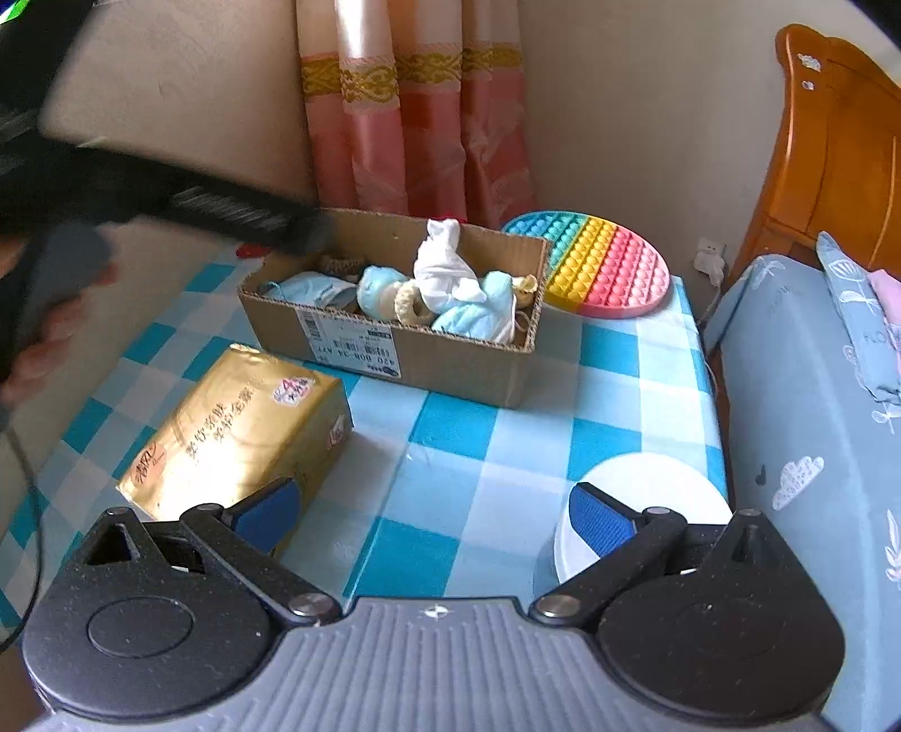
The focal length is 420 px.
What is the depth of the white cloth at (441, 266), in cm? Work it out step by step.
Actual size ≈ 3.9 cm
Edge pixels: (414, 276), (462, 259)
Apparent size = √((462 - 414)² + (276 - 259)²) = 51 px
Distance = focal length × actual size / apparent size = 420 × 3.9 / 51 = 32.1 cm
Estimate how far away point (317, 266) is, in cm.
38.4
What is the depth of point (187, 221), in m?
0.102
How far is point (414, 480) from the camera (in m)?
0.265
